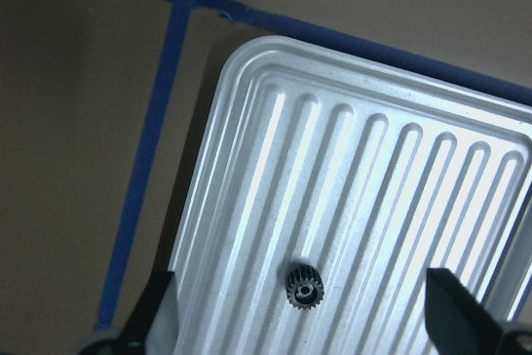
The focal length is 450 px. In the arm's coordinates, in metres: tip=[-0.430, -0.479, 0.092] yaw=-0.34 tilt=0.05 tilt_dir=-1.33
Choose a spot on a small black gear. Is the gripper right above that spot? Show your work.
Small black gear: pixel (305, 286)
Spot straight below the gripper: (281, 196)
Offset right in the image ≈ 0.012 m
Offset up in the image ≈ -0.050 m
Image right, in the arm's axes = (cos(yaw), sin(yaw)) = (cos(-0.34), sin(-0.34)) = (0.943, -0.333)
Image up, in the arm's axes = (-sin(yaw), cos(yaw)) = (0.333, 0.943)
Move = offset right × image right + offset up × image up = 0.012 × (0.943, -0.333) + (-0.050) × (0.333, 0.943) = (-0.005, -0.051) m
New position = tip + move = (-0.430, -0.479) + (-0.005, -0.051) = (-0.435, -0.530) m
Distance to move = √((-0.005)² + (-0.051)²) = 0.051 m
Lined up (within 0.02 m)? 0.051 ≥ 0.02, so no
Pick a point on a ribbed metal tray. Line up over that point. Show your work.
Ribbed metal tray: pixel (367, 172)
Spot straight below the gripper: (281, 196)
Offset right in the image ≈ 0.048 m
Offset up in the image ≈ 0.014 m
Image right, in the arm's axes = (cos(yaw), sin(yaw)) = (cos(-0.34), sin(-0.34)) = (0.943, -0.333)
Image up, in the arm's axes = (-sin(yaw), cos(yaw)) = (0.333, 0.943)
Move = offset right × image right + offset up × image up = 0.048 × (0.943, -0.333) + 0.014 × (0.333, 0.943) = (0.050, -0.003) m
New position = tip + move = (-0.430, -0.479) + (0.050, -0.003) = (-0.380, -0.482) m
Distance to move = √(0.050² + (-0.003)²) = 0.050 m
Lined up before the move (within 0.02 m)? 0.050 ≥ 0.02, so no
